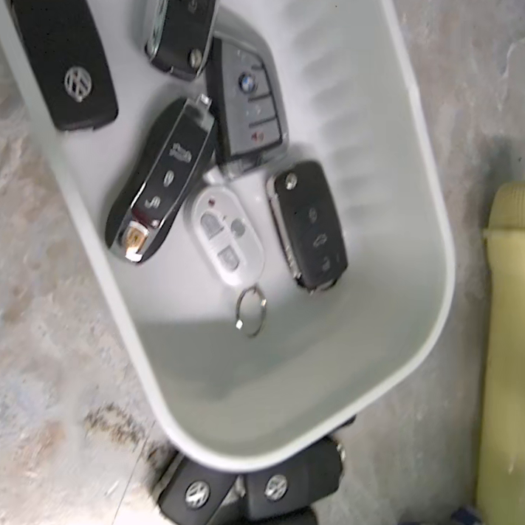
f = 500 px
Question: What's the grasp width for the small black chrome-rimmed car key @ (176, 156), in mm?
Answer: 27

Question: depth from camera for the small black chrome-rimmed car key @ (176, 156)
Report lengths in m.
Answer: 0.231

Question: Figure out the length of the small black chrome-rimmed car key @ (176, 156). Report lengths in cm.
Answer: 8.2

